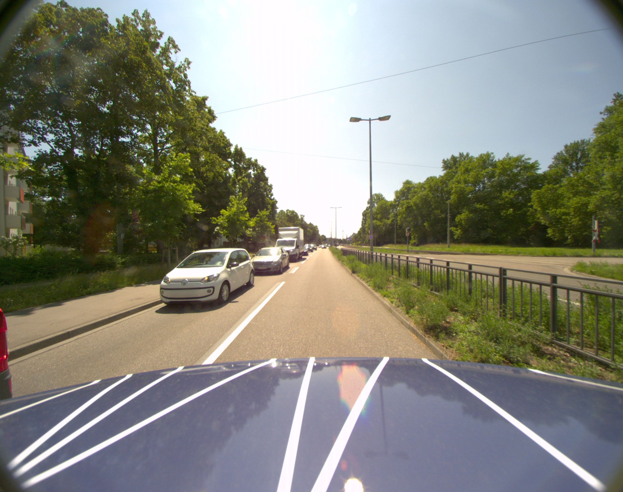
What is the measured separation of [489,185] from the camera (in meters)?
52.7

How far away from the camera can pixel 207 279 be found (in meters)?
5.63

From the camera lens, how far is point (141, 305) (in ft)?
19.7

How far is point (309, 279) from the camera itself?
10.2 metres

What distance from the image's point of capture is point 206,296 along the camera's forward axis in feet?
17.6

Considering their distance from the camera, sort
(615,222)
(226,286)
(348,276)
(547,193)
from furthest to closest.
(547,193), (615,222), (348,276), (226,286)

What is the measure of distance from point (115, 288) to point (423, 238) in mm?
69296

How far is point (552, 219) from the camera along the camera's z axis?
35.7 m

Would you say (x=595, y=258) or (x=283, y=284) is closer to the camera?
(x=283, y=284)

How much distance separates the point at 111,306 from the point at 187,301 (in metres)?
2.53

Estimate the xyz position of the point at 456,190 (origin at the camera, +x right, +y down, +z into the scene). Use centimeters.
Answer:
(3633, -1468, 5547)

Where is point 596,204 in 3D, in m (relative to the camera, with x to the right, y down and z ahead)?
(37.75, -5.85, 29.07)

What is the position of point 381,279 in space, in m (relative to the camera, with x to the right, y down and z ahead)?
(2.32, 1.04, 7.36)

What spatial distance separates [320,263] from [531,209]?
167ft

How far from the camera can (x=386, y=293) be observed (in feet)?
21.6

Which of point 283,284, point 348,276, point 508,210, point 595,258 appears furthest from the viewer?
point 508,210

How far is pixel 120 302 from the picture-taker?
247 inches

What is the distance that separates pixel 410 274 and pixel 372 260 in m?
4.02

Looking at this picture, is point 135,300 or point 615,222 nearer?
point 135,300

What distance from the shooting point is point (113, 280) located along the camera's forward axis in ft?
25.7

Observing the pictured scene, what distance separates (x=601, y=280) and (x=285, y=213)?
60.2 meters

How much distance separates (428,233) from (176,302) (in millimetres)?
70627

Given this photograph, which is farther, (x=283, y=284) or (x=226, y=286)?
(x=283, y=284)
